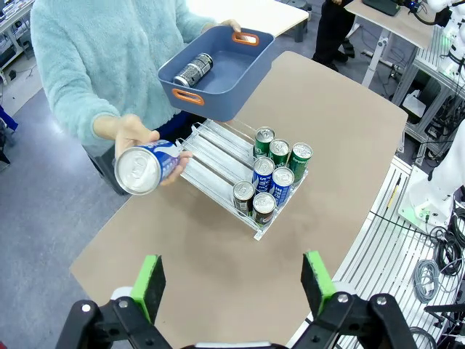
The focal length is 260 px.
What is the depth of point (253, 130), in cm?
84.3
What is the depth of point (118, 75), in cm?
63.1
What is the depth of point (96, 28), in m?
0.53
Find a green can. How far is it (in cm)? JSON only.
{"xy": [302, 153], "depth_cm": 62.5}
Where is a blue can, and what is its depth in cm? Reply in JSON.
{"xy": [283, 176], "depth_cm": 60.1}
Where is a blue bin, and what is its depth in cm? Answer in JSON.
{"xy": [241, 56], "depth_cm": 68.6}
